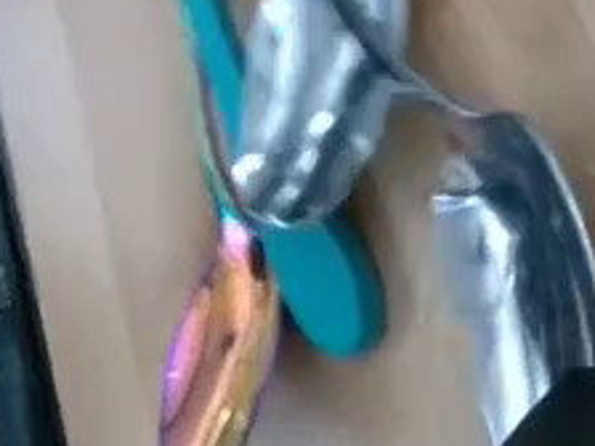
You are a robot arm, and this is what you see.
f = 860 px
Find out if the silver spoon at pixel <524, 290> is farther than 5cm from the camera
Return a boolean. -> true
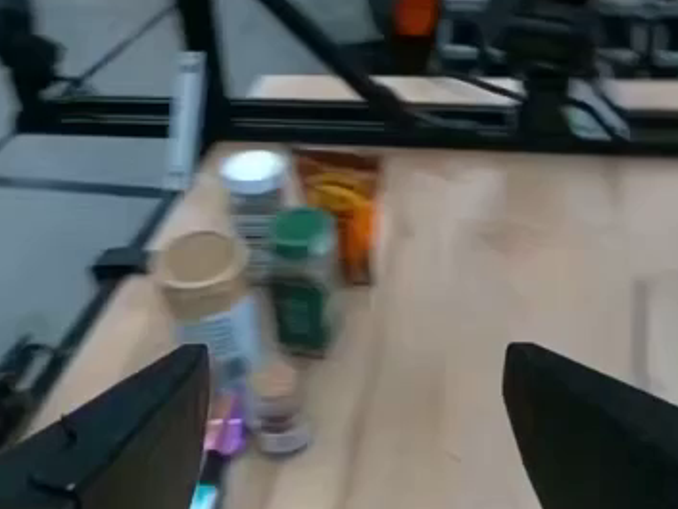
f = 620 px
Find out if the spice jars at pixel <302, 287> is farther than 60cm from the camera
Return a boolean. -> false
